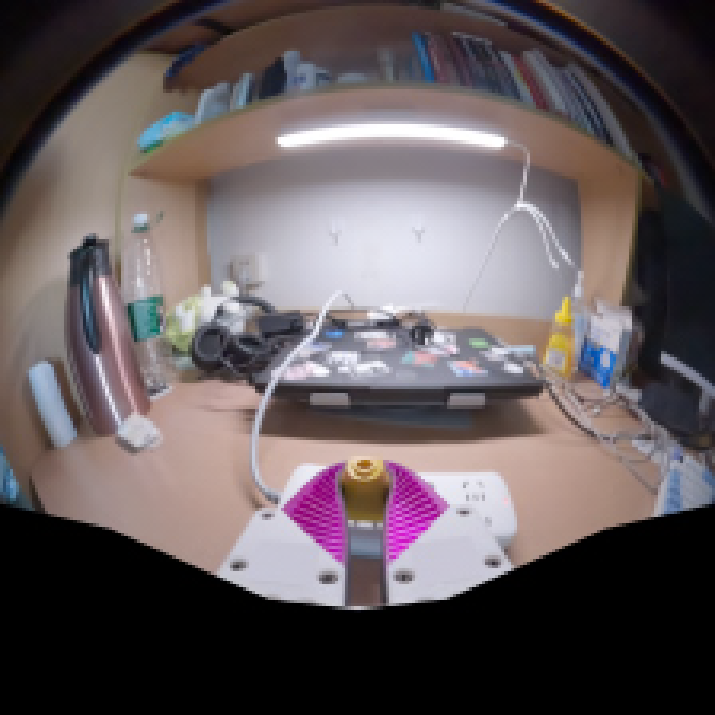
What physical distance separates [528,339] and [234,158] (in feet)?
2.557

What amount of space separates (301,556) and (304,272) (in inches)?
29.16

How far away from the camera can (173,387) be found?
415 mm

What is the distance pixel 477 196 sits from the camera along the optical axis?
0.600 m

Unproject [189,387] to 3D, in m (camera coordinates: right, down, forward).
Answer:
(-0.289, 0.053, 0.417)

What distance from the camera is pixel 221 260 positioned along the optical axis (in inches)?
29.46

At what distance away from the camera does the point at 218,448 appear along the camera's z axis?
0.279 meters

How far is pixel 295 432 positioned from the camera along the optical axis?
0.316 metres

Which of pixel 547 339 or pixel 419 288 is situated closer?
pixel 547 339

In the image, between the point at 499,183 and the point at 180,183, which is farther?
the point at 499,183

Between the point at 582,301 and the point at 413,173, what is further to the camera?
the point at 413,173

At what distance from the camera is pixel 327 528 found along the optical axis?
0.088m

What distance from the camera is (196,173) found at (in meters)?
0.477

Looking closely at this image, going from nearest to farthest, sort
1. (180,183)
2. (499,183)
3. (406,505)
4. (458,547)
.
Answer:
(458,547)
(406,505)
(180,183)
(499,183)

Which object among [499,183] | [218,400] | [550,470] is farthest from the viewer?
[499,183]

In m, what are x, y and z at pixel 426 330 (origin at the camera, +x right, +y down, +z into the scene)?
(0.102, -0.040, 0.409)

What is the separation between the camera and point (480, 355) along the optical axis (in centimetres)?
37.2

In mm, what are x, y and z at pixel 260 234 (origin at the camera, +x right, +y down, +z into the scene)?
(-280, -349, 710)

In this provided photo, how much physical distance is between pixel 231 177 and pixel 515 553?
99.9 cm

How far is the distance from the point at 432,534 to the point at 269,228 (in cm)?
80.1

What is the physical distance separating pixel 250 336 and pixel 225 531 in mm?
364

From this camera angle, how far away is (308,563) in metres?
0.067

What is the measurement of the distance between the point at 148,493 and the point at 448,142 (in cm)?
75.1
